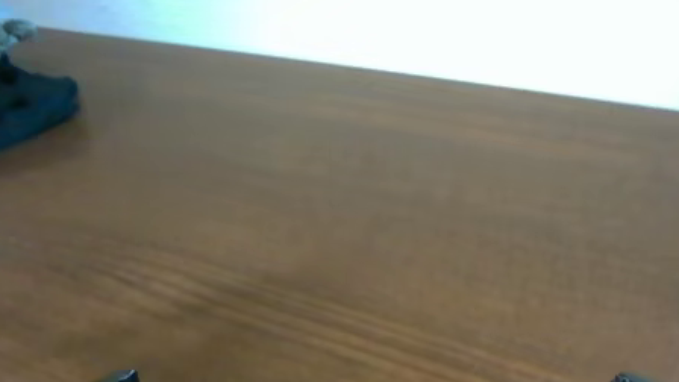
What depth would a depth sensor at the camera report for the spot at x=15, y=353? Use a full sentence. The depth of the spot at x=15, y=353 is 0.293 meters.
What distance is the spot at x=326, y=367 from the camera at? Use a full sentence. In camera coordinates, the spot at x=326, y=367 has a depth of 0.274 meters.
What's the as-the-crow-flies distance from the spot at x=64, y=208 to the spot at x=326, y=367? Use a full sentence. Taking depth into account, the spot at x=64, y=208 and the spot at x=326, y=367 are 0.268 meters apart.
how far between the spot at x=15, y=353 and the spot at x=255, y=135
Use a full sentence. Taking depth into account, the spot at x=15, y=353 and the spot at x=255, y=135 are 0.279 meters apart.
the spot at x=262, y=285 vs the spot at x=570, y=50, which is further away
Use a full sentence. Between the spot at x=262, y=285 and the spot at x=570, y=50, the one lying at greater depth is the spot at x=570, y=50.
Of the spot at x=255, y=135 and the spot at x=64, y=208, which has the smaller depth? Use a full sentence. Between the spot at x=255, y=135 and the spot at x=64, y=208, the one more in the foreground is the spot at x=64, y=208.
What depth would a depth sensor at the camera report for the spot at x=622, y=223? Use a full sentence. The depth of the spot at x=622, y=223 is 0.366 meters.
